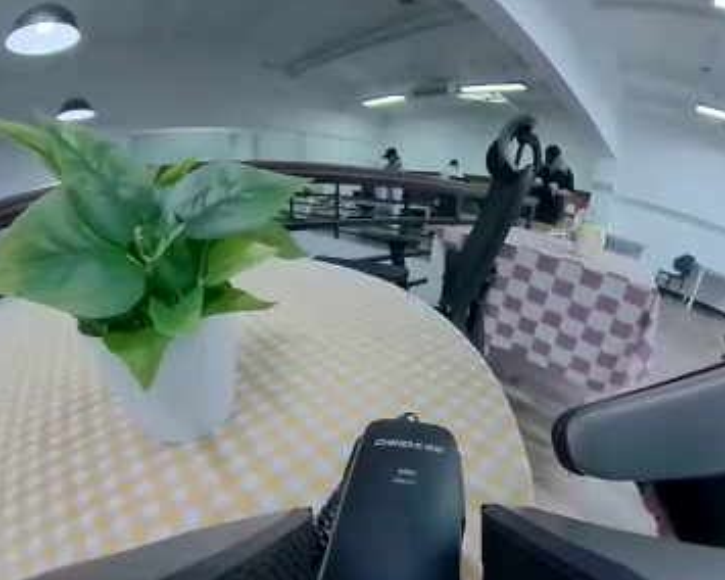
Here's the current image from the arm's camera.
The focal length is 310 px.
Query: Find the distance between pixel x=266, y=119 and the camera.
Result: Along the camera's viewing axis, pixel x=266, y=119 is 5.94 m out.
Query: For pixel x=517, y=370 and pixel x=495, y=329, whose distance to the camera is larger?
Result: Out of pixel x=517, y=370 and pixel x=495, y=329, the one further from the camera is pixel x=517, y=370.
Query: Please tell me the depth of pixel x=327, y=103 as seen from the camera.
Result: The depth of pixel x=327, y=103 is 6.16 m.
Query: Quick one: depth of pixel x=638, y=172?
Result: Seen from the camera, pixel x=638, y=172 lies at a depth of 4.05 m.
